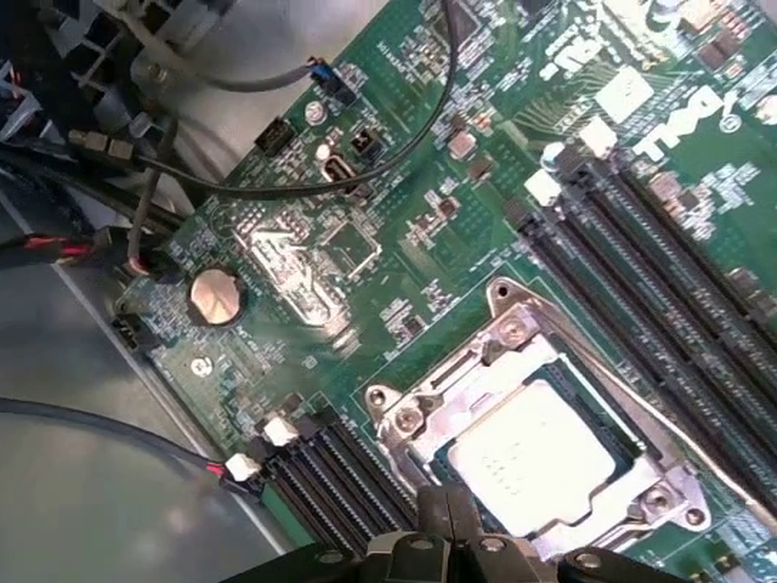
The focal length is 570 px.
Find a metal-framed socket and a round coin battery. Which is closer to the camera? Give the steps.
Metal-framed socket: pixel (537, 429), depth ≈ 18.0 cm
Round coin battery: pixel (216, 295), depth ≈ 20.4 cm
Compare the depths: 18.0 < 20.4
Closer: metal-framed socket
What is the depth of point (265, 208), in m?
0.202
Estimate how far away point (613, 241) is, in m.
0.172
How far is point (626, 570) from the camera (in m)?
0.097
